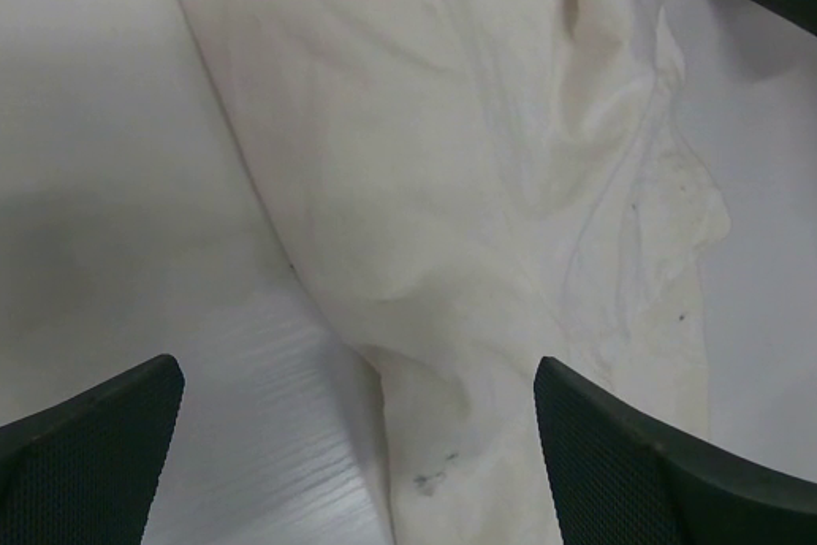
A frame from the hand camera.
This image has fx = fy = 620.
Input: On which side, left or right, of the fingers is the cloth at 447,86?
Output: right
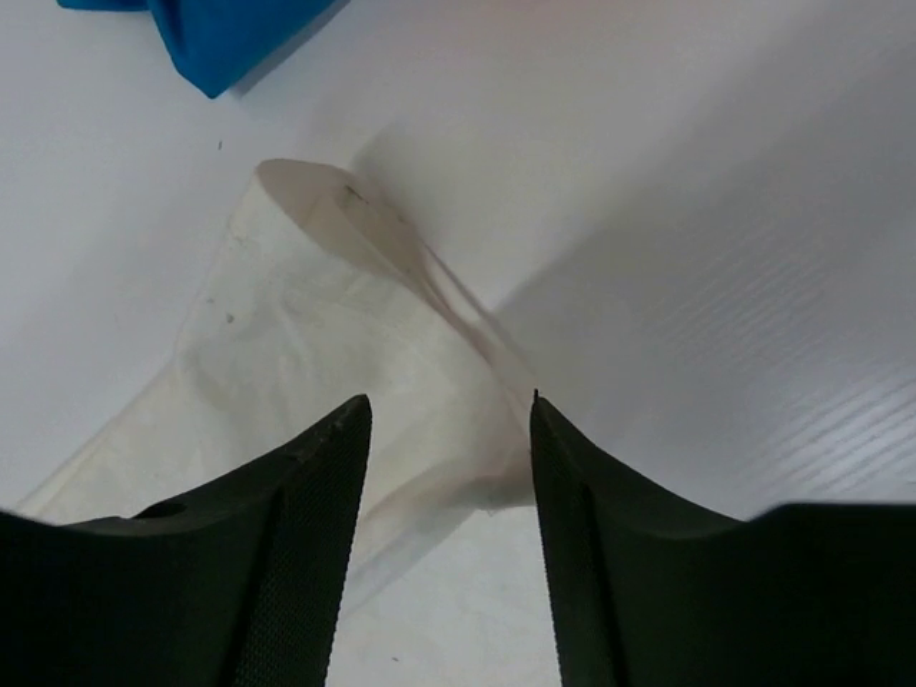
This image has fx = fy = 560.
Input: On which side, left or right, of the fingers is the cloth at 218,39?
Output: left
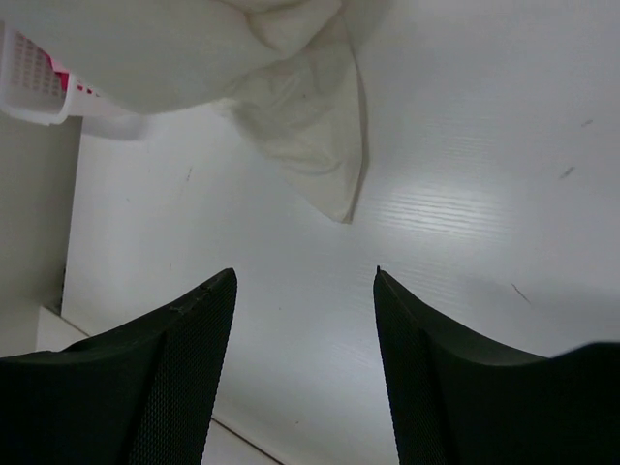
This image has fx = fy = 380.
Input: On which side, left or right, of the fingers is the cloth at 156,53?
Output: left
